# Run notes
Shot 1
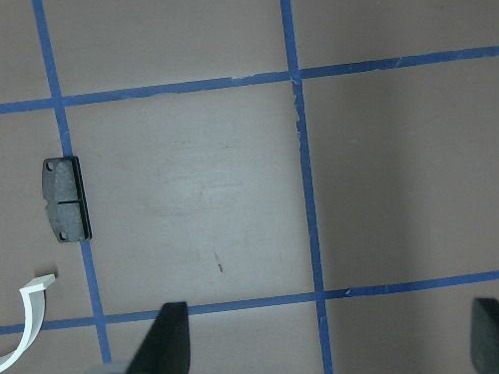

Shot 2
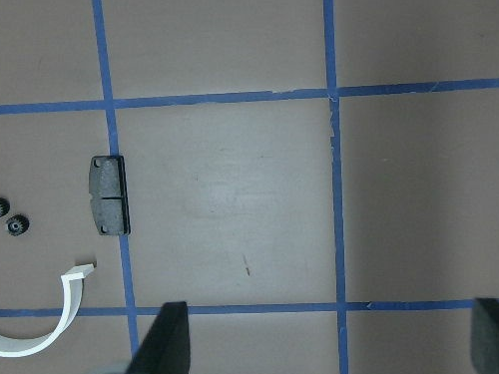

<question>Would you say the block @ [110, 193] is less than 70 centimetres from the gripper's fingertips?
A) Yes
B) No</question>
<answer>A</answer>
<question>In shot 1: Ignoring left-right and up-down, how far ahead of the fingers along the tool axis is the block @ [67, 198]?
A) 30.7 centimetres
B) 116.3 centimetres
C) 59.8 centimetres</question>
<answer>A</answer>
